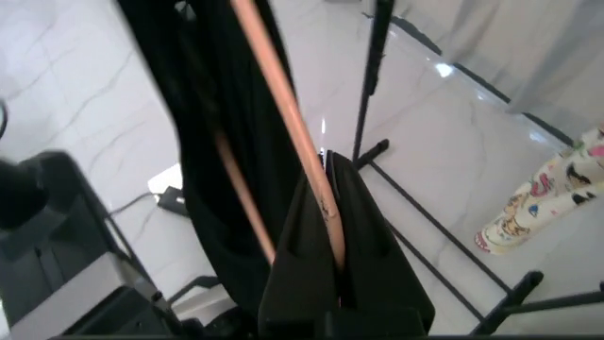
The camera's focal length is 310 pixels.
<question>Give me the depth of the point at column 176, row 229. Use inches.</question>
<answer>48.3 in</answer>
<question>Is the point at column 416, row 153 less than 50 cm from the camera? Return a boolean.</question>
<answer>false</answer>
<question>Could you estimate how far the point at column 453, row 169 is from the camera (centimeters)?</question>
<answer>127.7 cm</answer>
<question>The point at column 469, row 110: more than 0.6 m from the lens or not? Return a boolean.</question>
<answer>true</answer>
